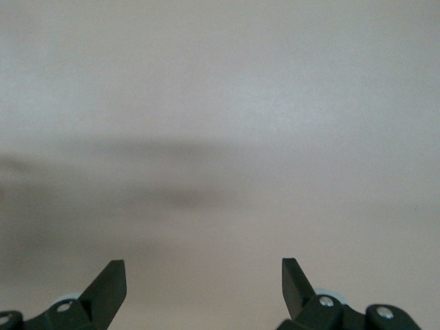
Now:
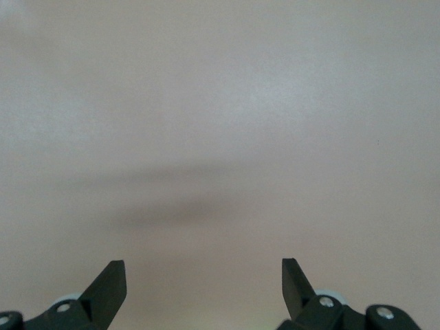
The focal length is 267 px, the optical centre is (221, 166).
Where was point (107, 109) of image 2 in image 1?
[84, 115]
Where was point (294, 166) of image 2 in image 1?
[306, 222]
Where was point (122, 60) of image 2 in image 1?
[112, 56]
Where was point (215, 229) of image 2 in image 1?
[197, 281]
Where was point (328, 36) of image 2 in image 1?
[377, 70]
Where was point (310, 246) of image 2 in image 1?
hidden
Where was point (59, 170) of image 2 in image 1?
[13, 180]
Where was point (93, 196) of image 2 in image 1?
[51, 219]
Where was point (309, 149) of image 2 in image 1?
[327, 204]
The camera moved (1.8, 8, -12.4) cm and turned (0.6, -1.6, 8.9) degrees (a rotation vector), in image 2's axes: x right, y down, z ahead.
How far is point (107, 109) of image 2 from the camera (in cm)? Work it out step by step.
Match in image 1: (84, 115)
Lens distortion: small
With the camera's turn undone = (84, 115) rotated by (-0.6, 1.6, -8.9) degrees = (88, 139)
Parallax in y = 139 - 109 = 30 px
Pixels from centre = 139 - 166 = -27 px
Depth = (focal length * move down - pixels from centre * move ahead) / parallax = (267 * 8 - (-27) * (-12.4)) / 30 = (2136 - 334.8) / 30 = 1801.2 / 30 = 60.0 cm
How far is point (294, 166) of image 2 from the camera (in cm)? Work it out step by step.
Match in image 1: (306, 222)
Lens distortion: small
With the camera's turn undone = (306, 222) rotated by (-0.6, 1.6, -8.9) degrees = (322, 211)
Parallax in y = 211 - 166 = 45 px
Pixels from centre = 211 - 166 = 45 px
Depth = (focal length * move down - pixels from centre * move ahead) / parallax = (267 * 8 - 45 * (-12.4)) / 45 = (2136 - (-558)) / 45 = 2694 / 45 = 59.9 cm
